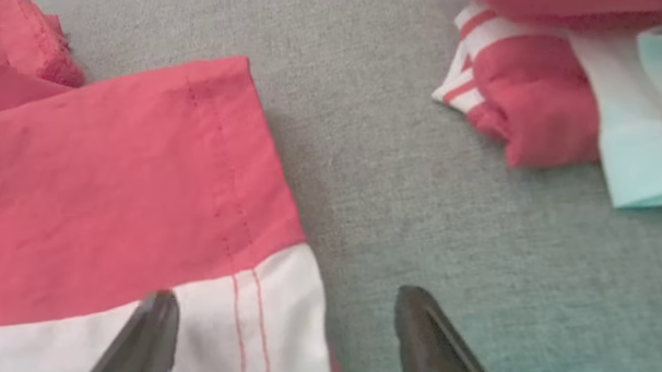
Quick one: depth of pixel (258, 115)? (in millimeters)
143 mm.
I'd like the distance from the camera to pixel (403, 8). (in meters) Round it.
0.20 m.
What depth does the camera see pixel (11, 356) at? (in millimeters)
108 mm.
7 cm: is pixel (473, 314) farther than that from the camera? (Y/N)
Y.
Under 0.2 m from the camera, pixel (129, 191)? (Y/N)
Y.
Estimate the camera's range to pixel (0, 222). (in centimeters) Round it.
14 cm.
